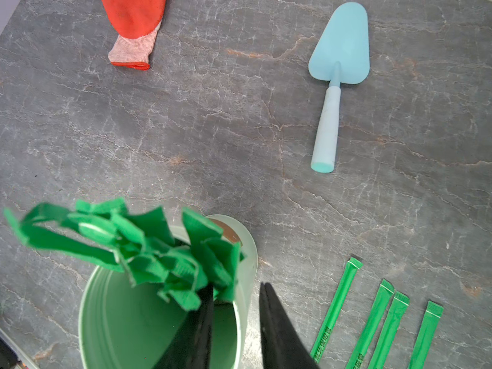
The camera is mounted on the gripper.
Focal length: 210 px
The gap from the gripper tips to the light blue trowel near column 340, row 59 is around 29.3 cm.
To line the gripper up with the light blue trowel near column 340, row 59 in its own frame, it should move 13.4 cm to the right and 9.8 cm up.
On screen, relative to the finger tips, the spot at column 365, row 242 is higher.
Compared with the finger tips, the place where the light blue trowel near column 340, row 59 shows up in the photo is higher.
